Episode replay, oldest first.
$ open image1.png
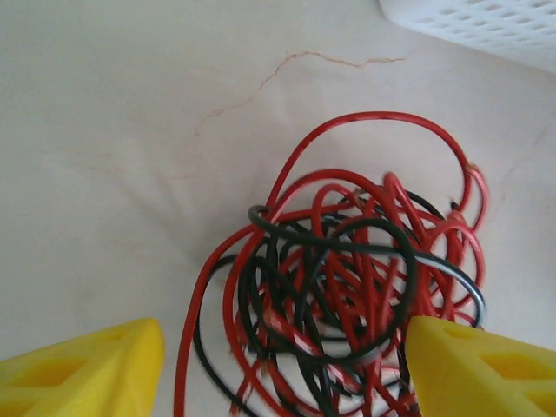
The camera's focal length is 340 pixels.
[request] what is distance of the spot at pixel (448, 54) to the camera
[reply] 20.1 centimeters
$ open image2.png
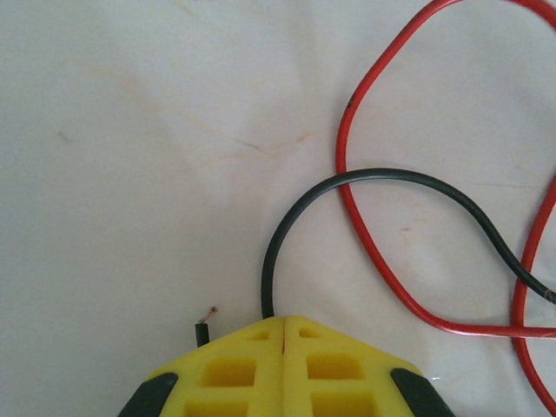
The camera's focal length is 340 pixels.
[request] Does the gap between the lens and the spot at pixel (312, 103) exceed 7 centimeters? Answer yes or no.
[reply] yes
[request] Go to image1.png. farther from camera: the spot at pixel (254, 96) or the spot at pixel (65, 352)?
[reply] the spot at pixel (254, 96)
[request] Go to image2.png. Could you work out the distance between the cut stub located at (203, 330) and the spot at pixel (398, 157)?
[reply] 7.6 centimeters
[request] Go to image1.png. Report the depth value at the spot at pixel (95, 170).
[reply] 13.1 centimeters
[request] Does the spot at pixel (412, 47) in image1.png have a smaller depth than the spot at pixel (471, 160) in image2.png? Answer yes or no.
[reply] no
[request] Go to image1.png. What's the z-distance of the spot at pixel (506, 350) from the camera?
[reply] 7.1 centimeters
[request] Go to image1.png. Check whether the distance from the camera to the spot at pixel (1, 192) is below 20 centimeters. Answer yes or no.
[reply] yes
